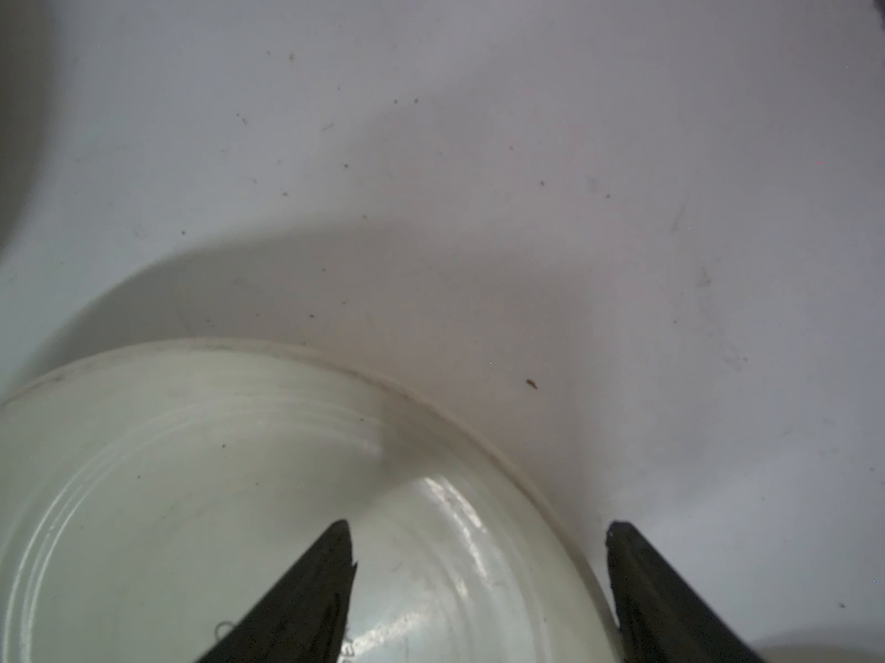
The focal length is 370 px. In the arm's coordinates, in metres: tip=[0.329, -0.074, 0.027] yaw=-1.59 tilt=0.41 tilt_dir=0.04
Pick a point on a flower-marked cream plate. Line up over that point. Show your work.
Flower-marked cream plate: pixel (139, 491)
Going straight down, the gripper lands at: (472, 516)
Error right in the image ≈ -0.094 m
Error up in the image ≈ 0.007 m
Image right, in the arm's axes = (cos(yaw), sin(yaw)) = (cos(-1.59), sin(-1.59)) = (-0.019, -1.000)
Image up, in the arm's axes = (-sin(yaw), cos(yaw)) = (1.000, -0.019)
Move = error right * image right + error up * image up = -0.094 * (-0.019, -1.000) + 0.007 * (1.000, -0.019) = (0.009, 0.094) m
Goal = tip + move = (0.329, -0.074) + (0.009, 0.094) = (0.338, 0.020) m
Distance to move = sqrt(0.009^2 + 0.094^2) = 0.094 m
Already lined up (within 0.02 m)? 0.094 >= 0.02, so no
